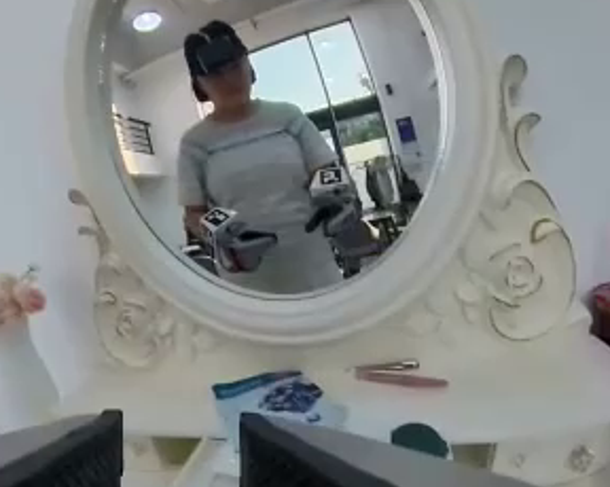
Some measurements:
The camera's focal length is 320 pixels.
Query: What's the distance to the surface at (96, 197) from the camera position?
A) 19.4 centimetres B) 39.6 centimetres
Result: B
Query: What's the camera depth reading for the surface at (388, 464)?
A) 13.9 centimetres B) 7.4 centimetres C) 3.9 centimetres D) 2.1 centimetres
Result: B
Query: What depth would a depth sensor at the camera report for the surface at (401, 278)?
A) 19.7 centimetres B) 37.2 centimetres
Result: B
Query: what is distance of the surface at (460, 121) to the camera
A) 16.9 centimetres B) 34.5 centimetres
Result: B
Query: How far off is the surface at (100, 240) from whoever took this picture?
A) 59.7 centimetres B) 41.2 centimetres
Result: B
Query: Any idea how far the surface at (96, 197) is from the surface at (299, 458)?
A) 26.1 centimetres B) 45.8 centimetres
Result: B
